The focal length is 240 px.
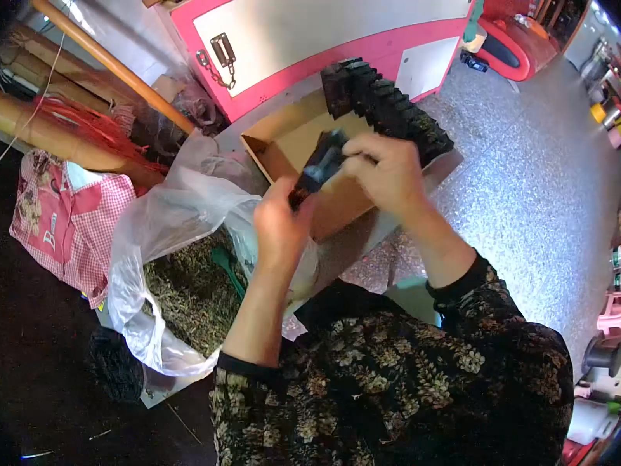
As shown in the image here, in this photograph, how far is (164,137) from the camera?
739mm

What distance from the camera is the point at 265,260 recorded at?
0.924 ft

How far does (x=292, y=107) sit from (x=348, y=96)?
0.434 ft

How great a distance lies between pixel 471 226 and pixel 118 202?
1.42 metres

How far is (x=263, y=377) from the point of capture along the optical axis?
0.26 m

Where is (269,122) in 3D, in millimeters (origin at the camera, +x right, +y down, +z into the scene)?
(-89, -234, 463)

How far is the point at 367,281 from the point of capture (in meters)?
0.98

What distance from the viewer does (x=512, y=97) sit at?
1237 mm

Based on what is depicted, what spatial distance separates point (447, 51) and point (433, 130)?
1031 mm

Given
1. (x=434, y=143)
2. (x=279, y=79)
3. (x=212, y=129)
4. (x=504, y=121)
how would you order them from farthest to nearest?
(x=504, y=121) > (x=212, y=129) > (x=279, y=79) > (x=434, y=143)

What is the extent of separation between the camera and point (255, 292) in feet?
0.91

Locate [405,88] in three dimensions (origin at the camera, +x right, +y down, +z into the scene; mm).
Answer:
(455, -697, 929)

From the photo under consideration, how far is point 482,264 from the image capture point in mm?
274

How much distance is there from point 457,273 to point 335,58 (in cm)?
65.0

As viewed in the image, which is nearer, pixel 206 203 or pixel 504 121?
pixel 206 203

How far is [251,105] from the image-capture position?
561mm

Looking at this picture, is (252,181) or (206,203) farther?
(252,181)

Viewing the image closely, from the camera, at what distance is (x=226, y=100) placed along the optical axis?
1.644 feet

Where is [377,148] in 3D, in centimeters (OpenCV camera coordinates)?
(6.8, -8.6, 22.3)

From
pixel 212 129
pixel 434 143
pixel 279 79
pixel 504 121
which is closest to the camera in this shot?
pixel 434 143

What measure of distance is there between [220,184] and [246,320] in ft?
0.77

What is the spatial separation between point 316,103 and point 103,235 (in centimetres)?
64.3

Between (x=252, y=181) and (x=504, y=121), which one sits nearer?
(x=252, y=181)
